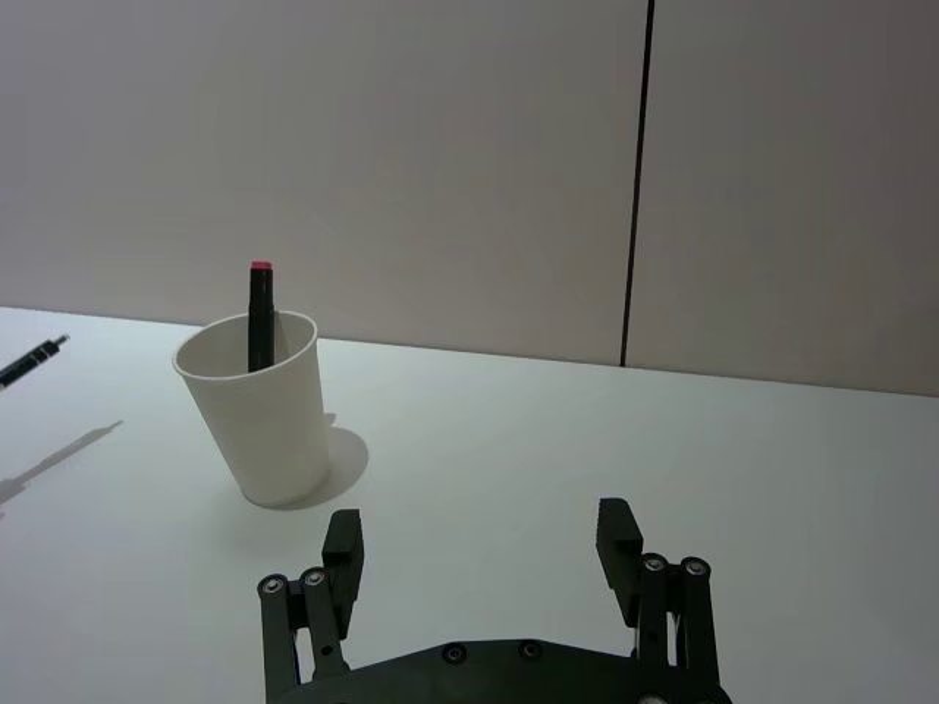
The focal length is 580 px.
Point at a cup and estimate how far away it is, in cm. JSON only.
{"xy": [264, 418], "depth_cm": 35.1}
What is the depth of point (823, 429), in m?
0.444
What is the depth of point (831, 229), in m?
0.422
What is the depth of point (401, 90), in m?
0.458
